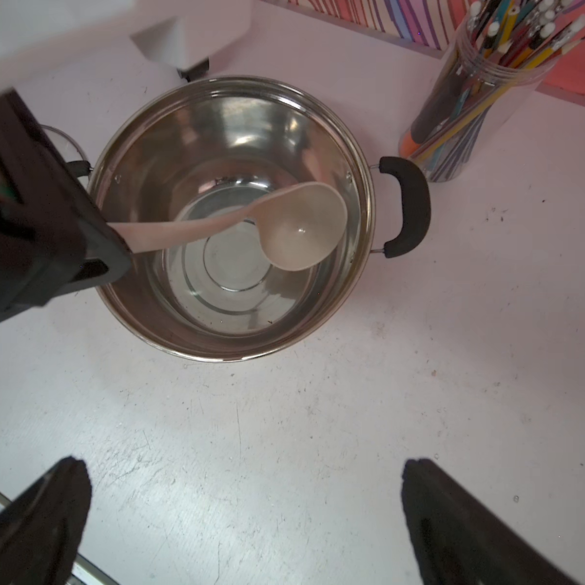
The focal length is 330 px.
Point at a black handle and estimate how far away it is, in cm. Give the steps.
Position in the image: (415, 189)
Opposite edges: (403, 158), (408, 251)
Size in the image = √((408 - 403)² + (251 - 158)²) = 93 px
Actual size ≈ 7.7 cm
Depth = focal length · actual size / size in the image = 330 · 7.7 / 93 = 27.3 cm
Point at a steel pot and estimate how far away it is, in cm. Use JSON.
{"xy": [229, 139], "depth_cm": 38.0}
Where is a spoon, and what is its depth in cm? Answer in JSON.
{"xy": [301, 214], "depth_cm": 33.1}
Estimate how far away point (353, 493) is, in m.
0.338
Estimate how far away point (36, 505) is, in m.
0.073
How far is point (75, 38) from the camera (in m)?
0.064
